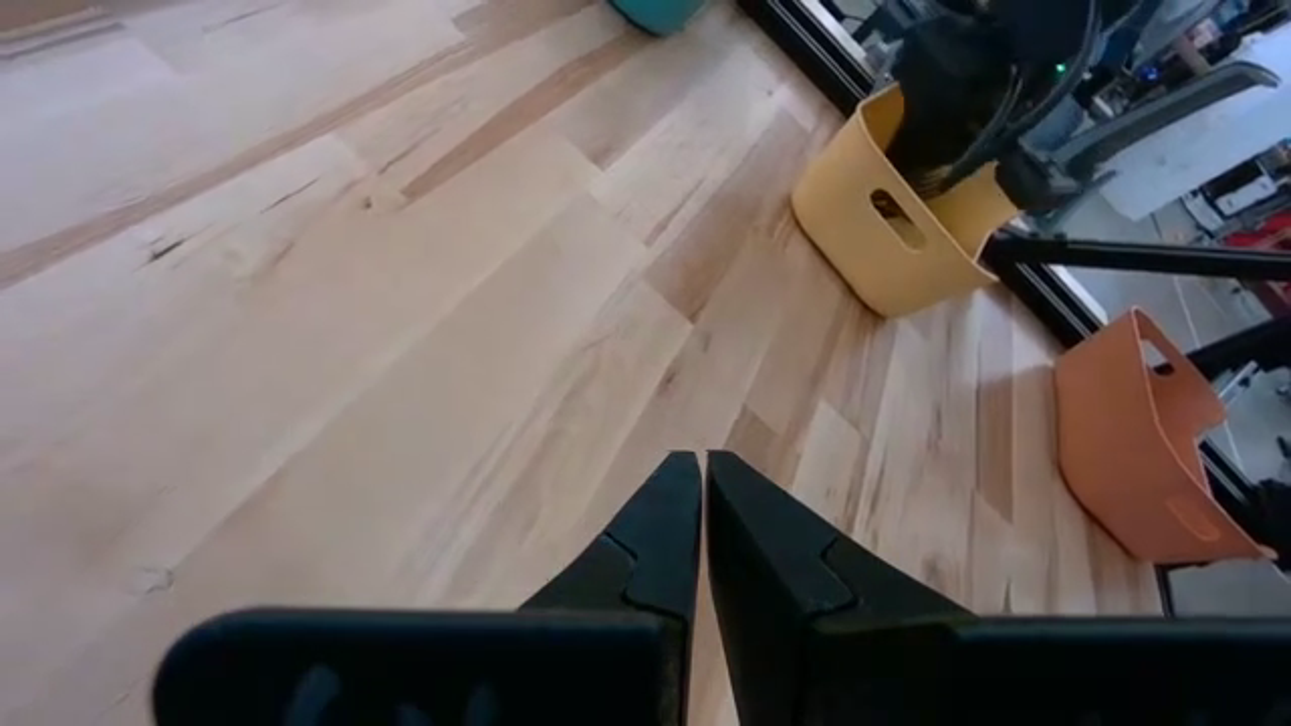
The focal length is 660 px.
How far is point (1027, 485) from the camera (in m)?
0.480
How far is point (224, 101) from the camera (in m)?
0.250
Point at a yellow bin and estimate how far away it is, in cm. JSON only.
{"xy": [902, 259], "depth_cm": 42.8}
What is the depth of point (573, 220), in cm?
33.2
